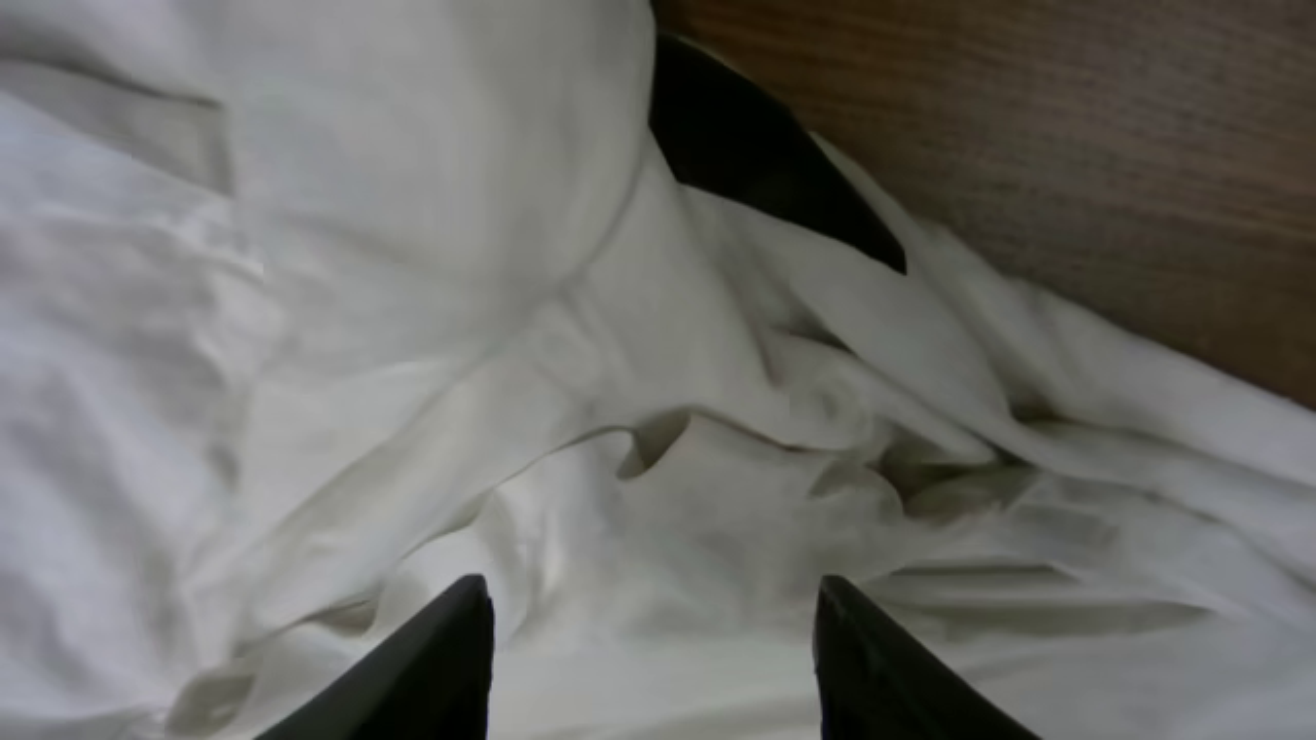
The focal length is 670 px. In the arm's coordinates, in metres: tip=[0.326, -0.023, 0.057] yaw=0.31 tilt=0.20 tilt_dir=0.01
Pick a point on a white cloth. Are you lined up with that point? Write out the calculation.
White cloth: at (332, 469)
Where the gripper would land: (604, 396)
Gap right in the image ≈ -0.058 m
Gap up in the image ≈ -0.010 m
Image right, in the arm's axes = (cos(yaw), sin(yaw)) = (cos(0.31), sin(0.31)) = (0.952, 0.305)
Image up, in the arm's axes = (-sin(yaw), cos(yaw)) = (-0.305, 0.952)
Move = gap right × image right + gap up × image up = -0.058 × (0.952, 0.305) + (-0.010) × (-0.305, 0.952) = (-0.052, -0.027) m
Goal = tip + move = (0.326, -0.023) + (-0.052, -0.027) = (0.274, -0.050) m
Length of the move = √((-0.052)² + (-0.027)²) = 0.059 m
Lined up (within 0.02 m)? 0.059 ≥ 0.02, so no
